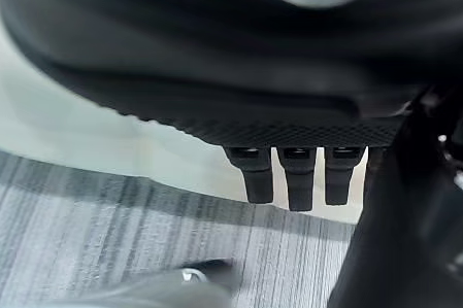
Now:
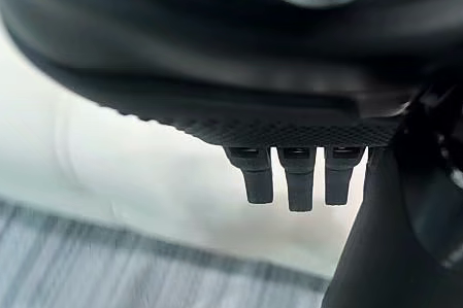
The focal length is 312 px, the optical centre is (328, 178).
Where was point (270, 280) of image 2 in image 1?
hidden
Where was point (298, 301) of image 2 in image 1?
hidden
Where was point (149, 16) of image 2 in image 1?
on the gripper
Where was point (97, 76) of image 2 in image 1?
on the gripper
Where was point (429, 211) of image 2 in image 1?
on the gripper
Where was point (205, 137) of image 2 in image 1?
on the gripper
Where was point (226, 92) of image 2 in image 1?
on the gripper
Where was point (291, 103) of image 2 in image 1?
on the gripper
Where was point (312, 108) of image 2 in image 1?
on the gripper
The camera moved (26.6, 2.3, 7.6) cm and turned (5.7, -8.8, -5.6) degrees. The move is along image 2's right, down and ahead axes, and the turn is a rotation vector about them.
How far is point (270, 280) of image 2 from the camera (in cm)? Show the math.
In image 1: hidden, so can't triangulate
Depth by eye ≈ 61.7 cm
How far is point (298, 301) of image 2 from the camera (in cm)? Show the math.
In image 1: hidden, so can't triangulate
Depth by eye ≈ 62.5 cm
